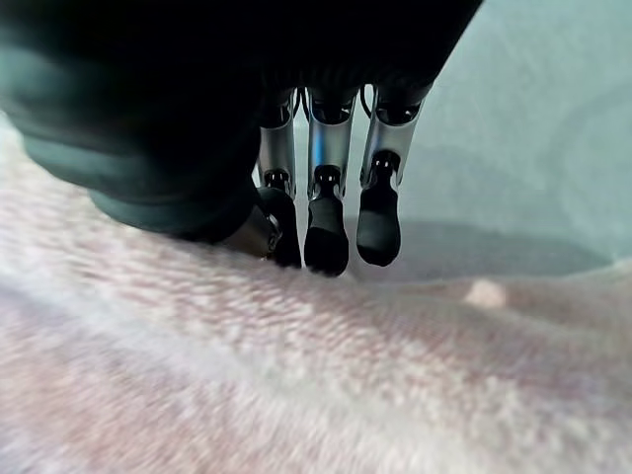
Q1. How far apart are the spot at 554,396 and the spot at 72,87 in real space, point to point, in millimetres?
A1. 145 millimetres

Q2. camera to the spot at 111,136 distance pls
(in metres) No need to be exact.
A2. 0.06 metres

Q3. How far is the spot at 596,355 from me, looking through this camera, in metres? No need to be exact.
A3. 0.11 metres

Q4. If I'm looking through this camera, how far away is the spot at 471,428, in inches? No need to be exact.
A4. 4 inches

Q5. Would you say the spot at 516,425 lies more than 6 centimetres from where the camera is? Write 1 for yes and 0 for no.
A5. 1

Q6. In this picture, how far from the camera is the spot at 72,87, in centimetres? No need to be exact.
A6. 5 centimetres

